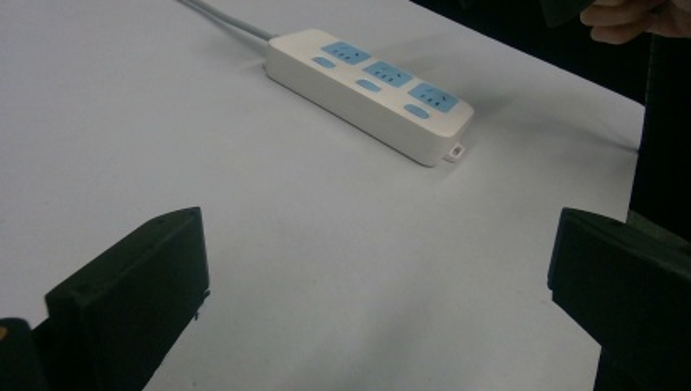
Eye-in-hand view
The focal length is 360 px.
Pixel (x=522, y=224) from pixel (x=160, y=49), distance, in millimeters?
=> 313 millimeters.
What's the camera depth reading for pixel (x=39, y=310), in millimeters?
=> 135 millimeters.
Which is the far one, pixel (x=289, y=237) or pixel (x=160, y=49)?
=> Pixel (x=160, y=49).
I'd like the distance from the camera to pixel (x=522, y=224). (Unit: millimeters)
=> 239 millimeters.
What's the distance from my viewpoint to pixel (x=522, y=158), in millimeters?
=> 300 millimeters.
